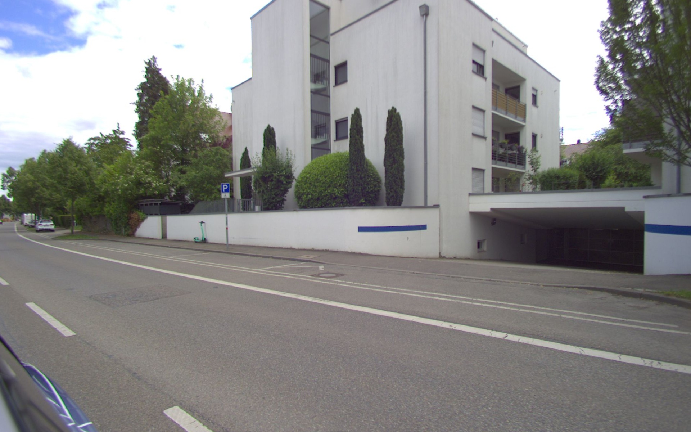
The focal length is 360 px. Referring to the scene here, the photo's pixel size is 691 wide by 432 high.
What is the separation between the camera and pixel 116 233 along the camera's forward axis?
30807 mm

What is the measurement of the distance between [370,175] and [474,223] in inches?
221

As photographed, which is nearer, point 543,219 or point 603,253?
point 543,219

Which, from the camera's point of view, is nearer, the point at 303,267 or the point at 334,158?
the point at 303,267

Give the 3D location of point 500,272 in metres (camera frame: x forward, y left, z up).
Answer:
(8.86, -3.95, -1.39)

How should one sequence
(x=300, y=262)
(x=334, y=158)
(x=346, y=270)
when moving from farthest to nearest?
(x=334, y=158) → (x=300, y=262) → (x=346, y=270)

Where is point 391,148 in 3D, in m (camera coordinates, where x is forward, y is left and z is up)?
(14.57, -2.10, 2.64)

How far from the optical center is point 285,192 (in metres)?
17.1

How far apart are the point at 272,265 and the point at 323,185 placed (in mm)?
4593

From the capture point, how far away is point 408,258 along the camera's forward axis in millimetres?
13417

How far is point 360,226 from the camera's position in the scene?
42.6 ft

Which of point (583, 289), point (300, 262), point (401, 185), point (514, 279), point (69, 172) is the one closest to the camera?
point (583, 289)

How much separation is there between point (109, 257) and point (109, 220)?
19.1m

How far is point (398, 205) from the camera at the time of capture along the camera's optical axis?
1471cm

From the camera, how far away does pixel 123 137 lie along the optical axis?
40.9 metres

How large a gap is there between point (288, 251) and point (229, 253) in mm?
2871

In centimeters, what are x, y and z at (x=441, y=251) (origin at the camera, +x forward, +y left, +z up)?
(1498, -424, -149)

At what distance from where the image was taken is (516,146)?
69.6 feet

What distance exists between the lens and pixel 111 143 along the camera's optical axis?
40048 millimetres

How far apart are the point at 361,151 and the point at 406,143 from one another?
2418 millimetres

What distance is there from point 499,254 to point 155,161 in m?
25.4

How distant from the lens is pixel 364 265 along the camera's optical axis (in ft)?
36.5

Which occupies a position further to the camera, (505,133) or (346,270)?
(505,133)
